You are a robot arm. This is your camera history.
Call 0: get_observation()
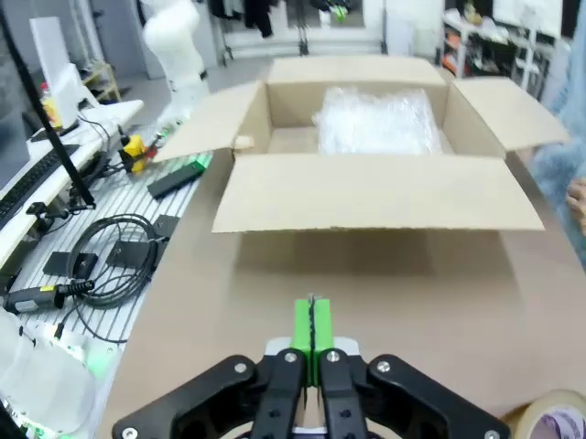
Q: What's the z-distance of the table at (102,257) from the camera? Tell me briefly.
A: 68.1cm.
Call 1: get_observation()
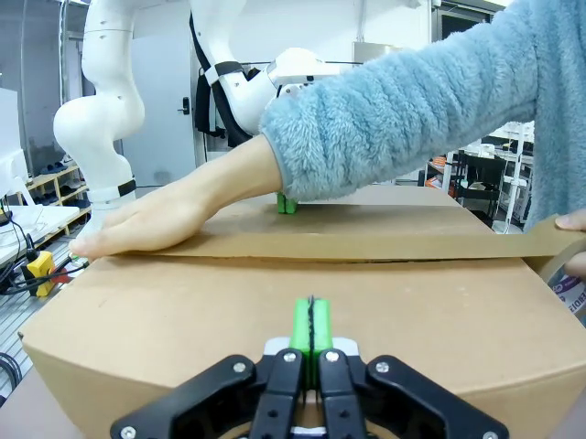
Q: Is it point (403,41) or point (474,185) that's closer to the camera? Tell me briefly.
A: point (474,185)
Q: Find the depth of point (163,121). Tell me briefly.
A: Roughly 338.4cm from the viewpoint.
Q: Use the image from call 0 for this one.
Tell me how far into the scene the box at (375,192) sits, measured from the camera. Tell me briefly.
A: Somewhere near 30.8cm.
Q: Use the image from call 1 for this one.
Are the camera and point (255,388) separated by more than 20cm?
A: No.
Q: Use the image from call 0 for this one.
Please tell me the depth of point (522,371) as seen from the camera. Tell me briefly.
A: Depth: 23.6cm.
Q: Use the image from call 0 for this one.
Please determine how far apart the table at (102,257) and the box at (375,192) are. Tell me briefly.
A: Around 63.5cm.
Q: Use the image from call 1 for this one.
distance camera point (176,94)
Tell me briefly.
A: Looks like 326.3cm.
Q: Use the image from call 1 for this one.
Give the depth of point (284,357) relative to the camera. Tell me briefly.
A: Maybe 11.3cm.
